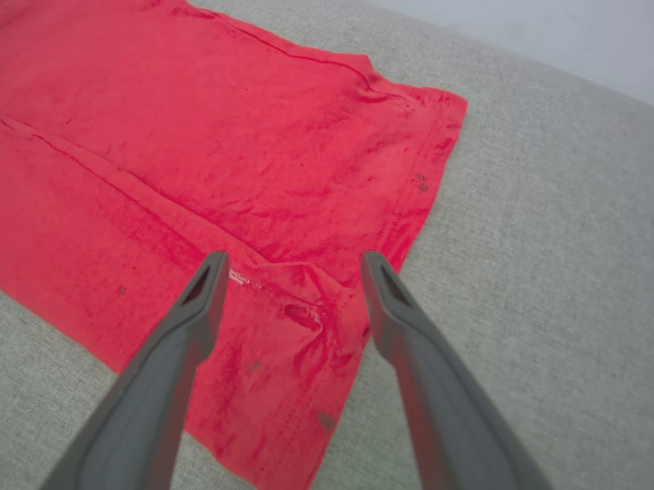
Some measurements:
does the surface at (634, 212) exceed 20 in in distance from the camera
No

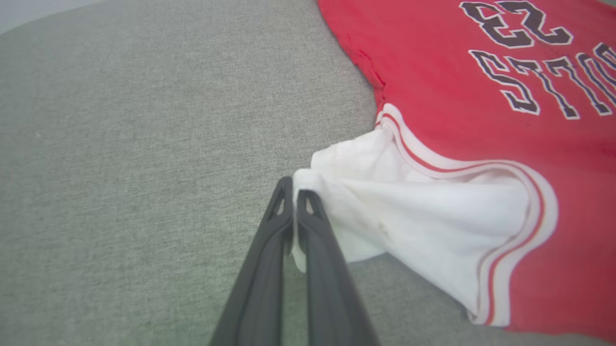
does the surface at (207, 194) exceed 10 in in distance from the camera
No

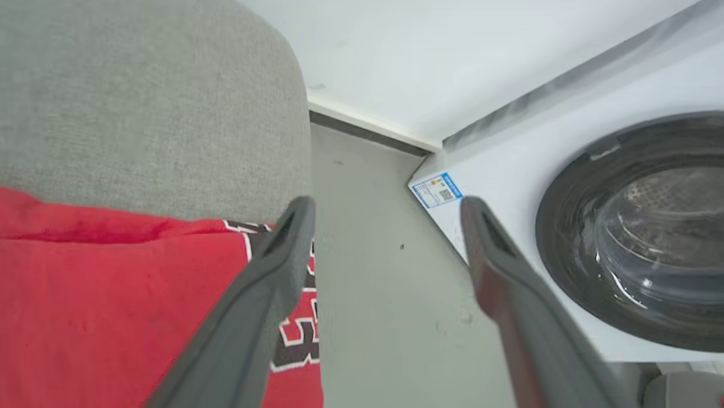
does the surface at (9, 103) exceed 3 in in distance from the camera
Yes

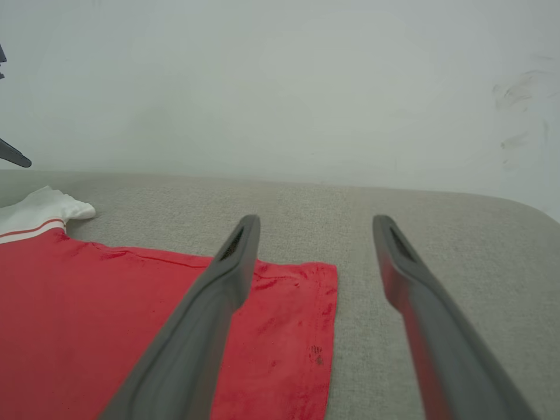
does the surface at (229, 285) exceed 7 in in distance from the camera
No

